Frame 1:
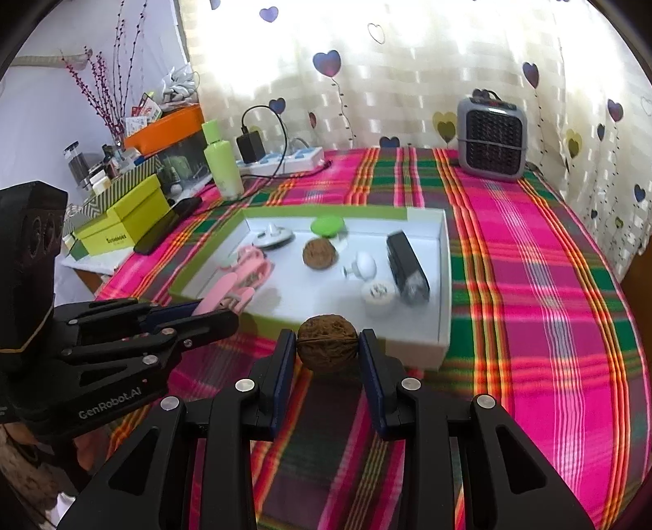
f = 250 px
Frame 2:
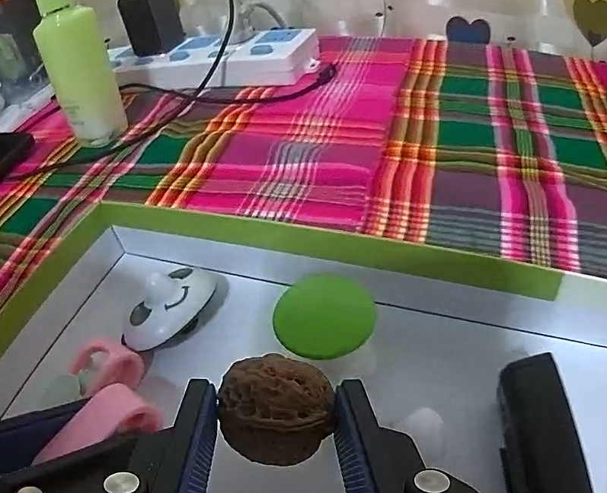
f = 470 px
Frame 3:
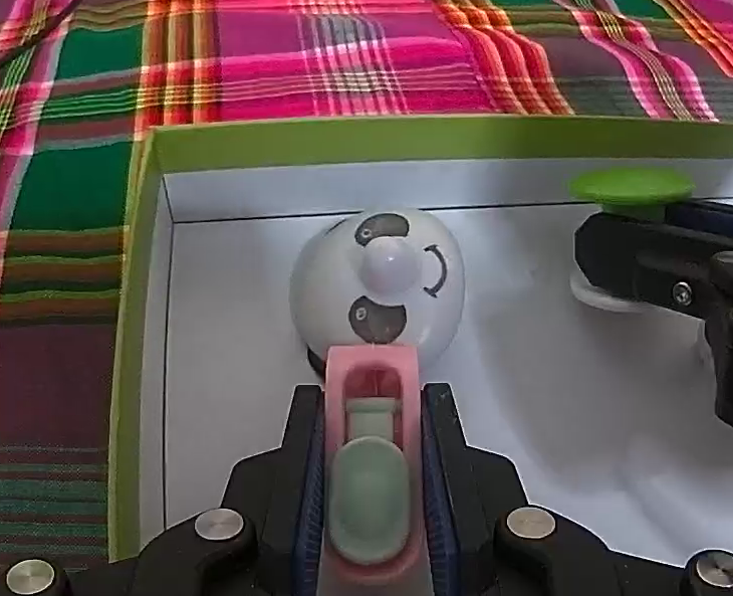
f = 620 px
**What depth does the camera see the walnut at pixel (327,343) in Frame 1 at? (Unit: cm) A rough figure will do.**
11

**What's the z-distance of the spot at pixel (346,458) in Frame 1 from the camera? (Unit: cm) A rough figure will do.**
12

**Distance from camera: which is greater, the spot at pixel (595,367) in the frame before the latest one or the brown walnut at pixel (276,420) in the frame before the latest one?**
spot at pixel (595,367) in the frame before the latest one

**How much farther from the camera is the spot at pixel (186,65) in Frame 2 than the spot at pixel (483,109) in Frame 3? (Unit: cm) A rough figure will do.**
16

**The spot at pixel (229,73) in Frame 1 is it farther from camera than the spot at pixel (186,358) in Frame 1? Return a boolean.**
True

